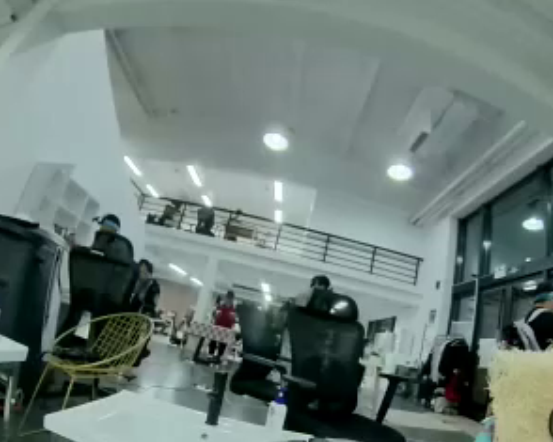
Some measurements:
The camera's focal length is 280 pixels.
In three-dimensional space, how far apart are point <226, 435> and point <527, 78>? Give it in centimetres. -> 224.3 centimetres
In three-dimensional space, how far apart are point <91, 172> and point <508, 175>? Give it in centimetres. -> 619.4 centimetres
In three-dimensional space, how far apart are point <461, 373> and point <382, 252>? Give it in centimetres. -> 327.5 centimetres
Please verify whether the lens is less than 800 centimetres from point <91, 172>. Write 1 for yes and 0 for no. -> 1
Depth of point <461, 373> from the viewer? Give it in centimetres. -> 357.4 centimetres
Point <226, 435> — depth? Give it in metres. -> 0.677 metres
